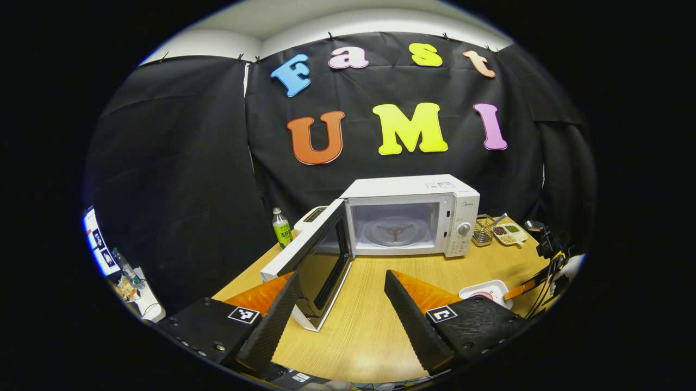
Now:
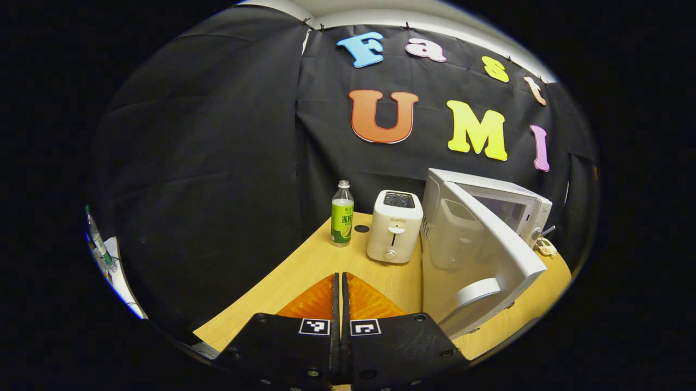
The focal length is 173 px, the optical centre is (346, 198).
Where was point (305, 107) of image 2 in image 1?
[257, 145]
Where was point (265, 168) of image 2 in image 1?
[237, 201]
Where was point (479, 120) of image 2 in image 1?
[409, 118]
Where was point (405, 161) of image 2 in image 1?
[343, 174]
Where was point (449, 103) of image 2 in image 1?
[375, 109]
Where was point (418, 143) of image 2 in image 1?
[351, 156]
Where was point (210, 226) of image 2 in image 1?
[207, 250]
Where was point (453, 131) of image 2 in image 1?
[382, 136]
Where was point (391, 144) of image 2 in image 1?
[328, 163]
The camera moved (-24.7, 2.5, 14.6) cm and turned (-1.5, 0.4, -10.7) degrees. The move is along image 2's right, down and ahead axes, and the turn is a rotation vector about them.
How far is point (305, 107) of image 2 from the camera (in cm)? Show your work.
Same point in image 1: (257, 145)
Lens distortion: too large to triangulate
Estimated depth ≈ 67.9 cm
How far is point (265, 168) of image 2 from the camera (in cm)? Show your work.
Same point in image 1: (237, 201)
Lens distortion: too large to triangulate
Estimated depth ≈ 64.0 cm
